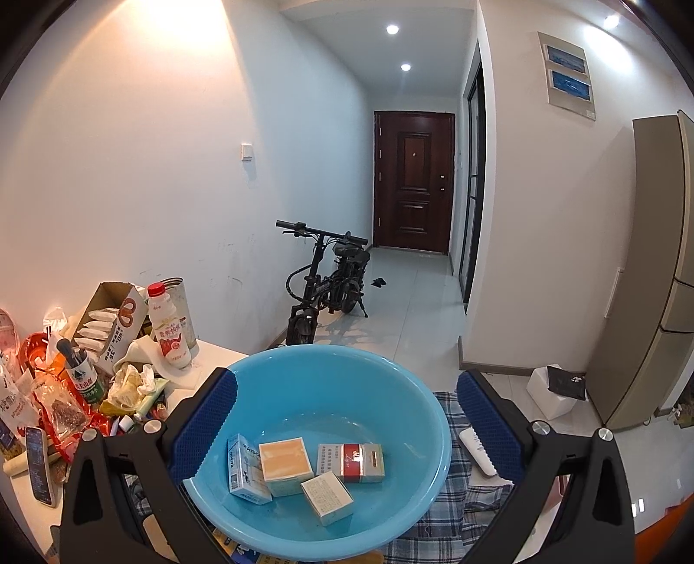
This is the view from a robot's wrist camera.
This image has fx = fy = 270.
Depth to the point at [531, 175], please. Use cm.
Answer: Roughly 98.9 centimeters.
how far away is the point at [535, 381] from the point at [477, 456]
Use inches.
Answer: Around 50.5 inches.
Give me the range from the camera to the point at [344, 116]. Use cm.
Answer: The depth is 228.7 centimeters.
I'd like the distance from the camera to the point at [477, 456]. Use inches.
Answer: 11.7 inches, roughly.
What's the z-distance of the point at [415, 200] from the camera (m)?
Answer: 3.608 meters.
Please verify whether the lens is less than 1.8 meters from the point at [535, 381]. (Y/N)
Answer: Y
